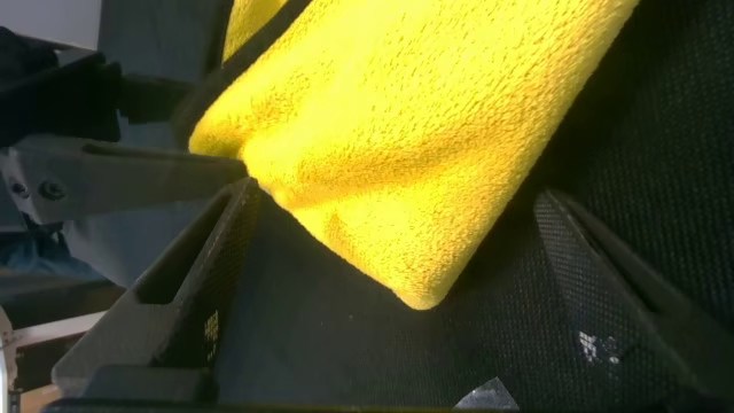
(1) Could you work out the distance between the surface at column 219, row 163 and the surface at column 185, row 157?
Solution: 1.2 centimeters
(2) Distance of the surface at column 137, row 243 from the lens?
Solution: 39.2 centimeters
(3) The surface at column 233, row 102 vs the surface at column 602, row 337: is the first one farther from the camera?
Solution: yes
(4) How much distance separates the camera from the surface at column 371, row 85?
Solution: 11.4 centimeters
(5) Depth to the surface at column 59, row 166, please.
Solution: 12.0 centimeters
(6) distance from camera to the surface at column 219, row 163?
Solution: 14.0 centimeters
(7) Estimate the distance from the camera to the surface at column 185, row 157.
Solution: 13.6 centimeters
